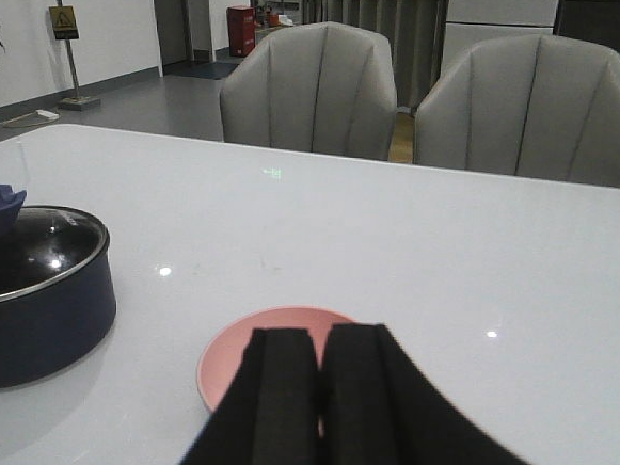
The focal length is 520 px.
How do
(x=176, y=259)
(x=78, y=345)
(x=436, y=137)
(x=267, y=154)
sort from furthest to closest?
(x=436, y=137) → (x=267, y=154) → (x=176, y=259) → (x=78, y=345)

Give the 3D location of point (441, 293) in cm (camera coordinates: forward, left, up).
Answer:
(55.8, -13.9, -6.5)

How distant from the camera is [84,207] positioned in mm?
751

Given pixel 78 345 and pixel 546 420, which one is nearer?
pixel 546 420

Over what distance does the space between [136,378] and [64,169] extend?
56.7 centimetres

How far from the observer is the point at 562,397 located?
0.428 metres

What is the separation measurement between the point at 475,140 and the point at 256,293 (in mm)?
888

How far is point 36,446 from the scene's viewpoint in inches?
14.99

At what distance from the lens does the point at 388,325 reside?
1.670 feet

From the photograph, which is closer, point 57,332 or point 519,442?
point 519,442

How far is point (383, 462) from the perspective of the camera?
78 mm

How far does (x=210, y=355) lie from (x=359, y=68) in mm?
1109

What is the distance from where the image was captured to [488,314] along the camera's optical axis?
0.528 meters

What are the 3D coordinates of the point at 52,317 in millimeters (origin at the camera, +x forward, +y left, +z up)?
(420, 204, -67)

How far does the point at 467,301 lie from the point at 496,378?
111 millimetres

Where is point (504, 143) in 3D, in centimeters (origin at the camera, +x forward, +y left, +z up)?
(125.8, -46.3, 21.3)

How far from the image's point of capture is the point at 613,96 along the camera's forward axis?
1.100 metres

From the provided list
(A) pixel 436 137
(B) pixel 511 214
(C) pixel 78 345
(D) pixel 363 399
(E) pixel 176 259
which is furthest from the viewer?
(A) pixel 436 137

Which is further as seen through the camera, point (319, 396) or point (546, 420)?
point (546, 420)

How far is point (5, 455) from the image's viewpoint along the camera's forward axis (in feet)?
1.224

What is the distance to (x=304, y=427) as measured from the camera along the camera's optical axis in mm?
82

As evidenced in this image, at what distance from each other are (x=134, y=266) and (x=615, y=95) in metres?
1.021

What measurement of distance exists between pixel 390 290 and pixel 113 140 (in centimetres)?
71.0
